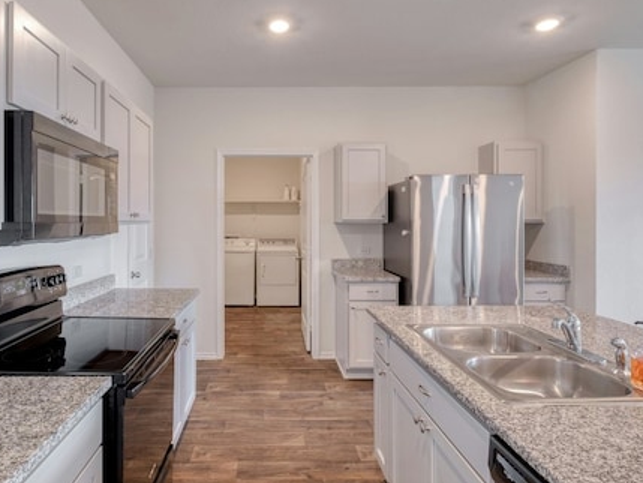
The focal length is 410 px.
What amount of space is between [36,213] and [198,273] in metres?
2.66

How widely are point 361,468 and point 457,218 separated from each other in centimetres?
184

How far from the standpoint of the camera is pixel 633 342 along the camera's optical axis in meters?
1.82

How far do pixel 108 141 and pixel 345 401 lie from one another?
7.94ft

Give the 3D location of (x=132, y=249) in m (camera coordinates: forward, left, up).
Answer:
(2.99, 1.46, -0.06)

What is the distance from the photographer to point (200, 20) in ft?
7.85

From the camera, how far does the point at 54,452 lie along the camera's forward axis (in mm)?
938

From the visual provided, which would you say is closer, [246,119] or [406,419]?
[406,419]

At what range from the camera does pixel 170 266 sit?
3.75 metres

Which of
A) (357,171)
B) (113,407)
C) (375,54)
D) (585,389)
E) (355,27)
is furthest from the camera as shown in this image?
(357,171)

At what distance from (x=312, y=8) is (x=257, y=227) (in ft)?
14.6

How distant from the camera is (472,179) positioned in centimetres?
325

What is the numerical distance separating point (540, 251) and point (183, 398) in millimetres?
3207

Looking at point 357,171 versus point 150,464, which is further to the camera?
point 357,171

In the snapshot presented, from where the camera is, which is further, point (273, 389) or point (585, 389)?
point (273, 389)

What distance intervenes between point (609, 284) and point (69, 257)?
3.68 m

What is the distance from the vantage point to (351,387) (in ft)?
11.2

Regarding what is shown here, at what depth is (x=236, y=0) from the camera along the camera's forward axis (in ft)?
7.19

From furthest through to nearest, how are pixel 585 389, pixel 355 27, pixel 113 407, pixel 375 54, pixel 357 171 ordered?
pixel 357 171, pixel 375 54, pixel 355 27, pixel 585 389, pixel 113 407

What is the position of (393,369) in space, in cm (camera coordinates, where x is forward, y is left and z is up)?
(194, -30, -56)

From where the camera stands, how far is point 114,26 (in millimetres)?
2407

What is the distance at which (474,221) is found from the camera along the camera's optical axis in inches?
128

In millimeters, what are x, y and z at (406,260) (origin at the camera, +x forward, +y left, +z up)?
(3371, -641, -134)
